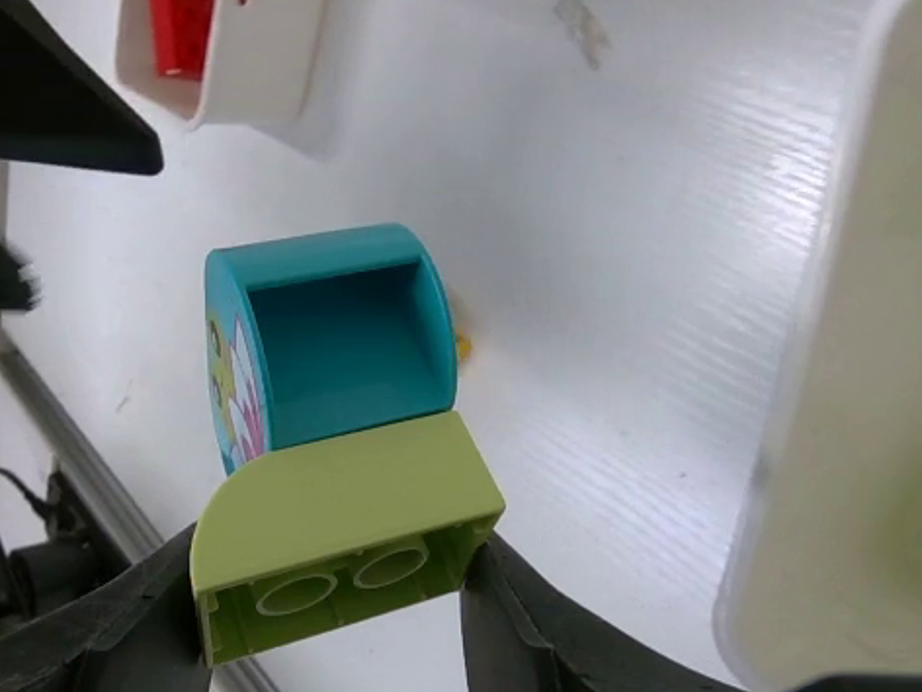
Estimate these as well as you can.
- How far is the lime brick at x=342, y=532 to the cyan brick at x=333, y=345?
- Estimated: 3.2 centimeters.
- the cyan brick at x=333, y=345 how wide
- Somewhere near 3.2 centimeters.
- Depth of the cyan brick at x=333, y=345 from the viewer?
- 12.4 centimeters.
